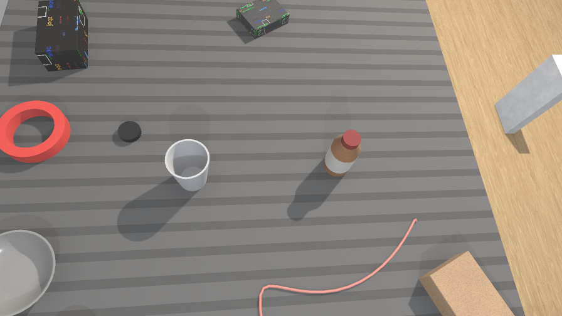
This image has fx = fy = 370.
> distance from the cup at column 188, row 163 to the box at column 262, row 17? Answer in centimeters. Just the number.
36
> Identify whichever of the box at column 262, row 17 and the point at column 455, row 312 lies farther from the camera.
box at column 262, row 17
> Depth estimate for the cup at column 188, row 163, please. Answer in centimeters. Just the number.
65
